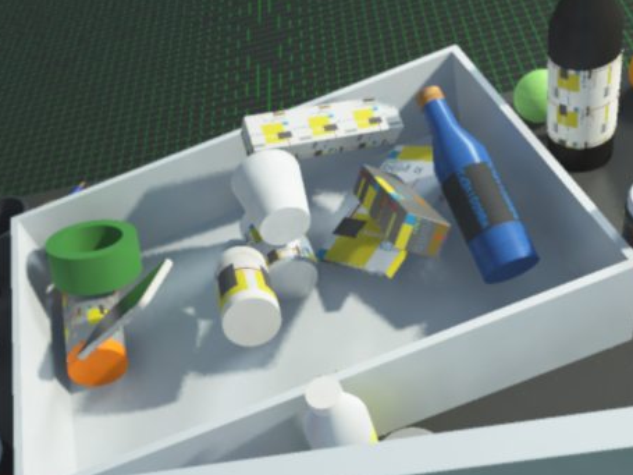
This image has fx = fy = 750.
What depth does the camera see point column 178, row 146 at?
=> 235.7 cm.
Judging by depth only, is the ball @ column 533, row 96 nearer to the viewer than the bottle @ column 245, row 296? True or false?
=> False.
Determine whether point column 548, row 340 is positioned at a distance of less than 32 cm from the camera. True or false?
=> False.
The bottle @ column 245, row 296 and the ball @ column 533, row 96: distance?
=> 47.1 cm.
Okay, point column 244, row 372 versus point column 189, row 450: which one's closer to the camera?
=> Point column 189, row 450.
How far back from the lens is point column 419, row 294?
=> 85.4 cm.
